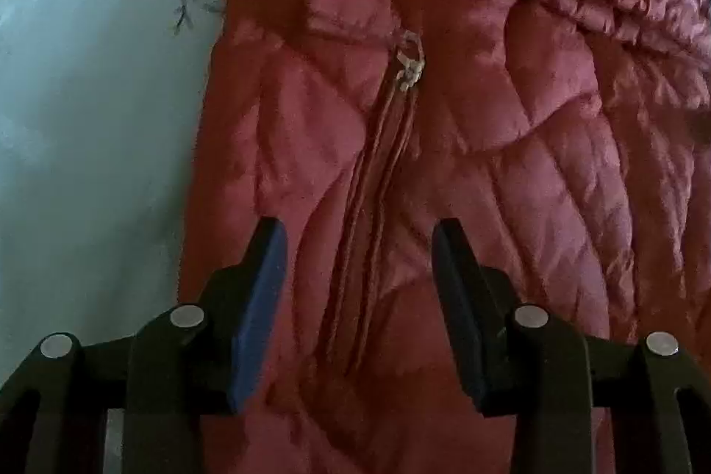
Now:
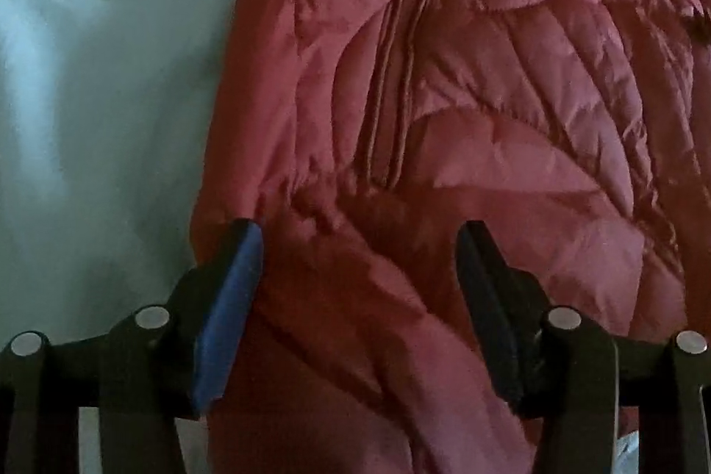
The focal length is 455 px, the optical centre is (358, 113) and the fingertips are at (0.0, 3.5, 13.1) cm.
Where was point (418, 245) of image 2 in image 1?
[376, 447]
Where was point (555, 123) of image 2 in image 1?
[532, 279]
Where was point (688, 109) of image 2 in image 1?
[682, 226]
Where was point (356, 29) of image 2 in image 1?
[321, 194]
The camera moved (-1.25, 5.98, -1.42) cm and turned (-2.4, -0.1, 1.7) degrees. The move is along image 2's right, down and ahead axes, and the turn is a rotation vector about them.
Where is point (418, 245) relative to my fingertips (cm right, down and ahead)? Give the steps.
In image 1: (376, 447)
Lens distortion: too large to triangulate
Estimated depth ≈ 13.7 cm
Right of the camera ≈ 1.9 cm
Down from the camera ≈ 4.1 cm
From the fingertips = (right, down, depth) - fingertips = (1.9, 4.1, 13.7) - (0.0, 3.5, 13.1) = (1.9, 0.6, 0.6) cm
Is that point where the fingertips would close? yes
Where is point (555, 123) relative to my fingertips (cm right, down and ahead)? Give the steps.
In image 1: (532, 279)
Lens distortion: too large to triangulate
Estimated depth ≈ 20.3 cm
Right of the camera ≈ 9.4 cm
Down from the camera ≈ 0.5 cm
From the fingertips = (right, down, depth) - fingertips = (9.4, 0.5, 20.3) - (0.0, 3.5, 13.1) = (9.4, -3.0, 7.2) cm
Is that point where the fingertips would close? no
